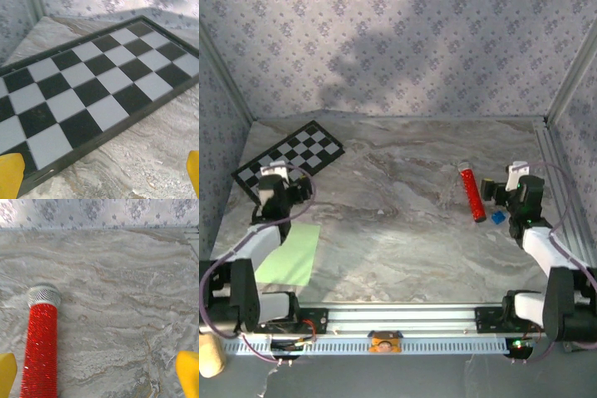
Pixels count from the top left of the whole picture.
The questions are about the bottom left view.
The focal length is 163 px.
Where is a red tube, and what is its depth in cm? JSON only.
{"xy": [41, 352], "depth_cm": 18.7}
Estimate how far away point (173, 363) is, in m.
0.211
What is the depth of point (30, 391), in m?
0.165
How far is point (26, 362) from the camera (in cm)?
18.1
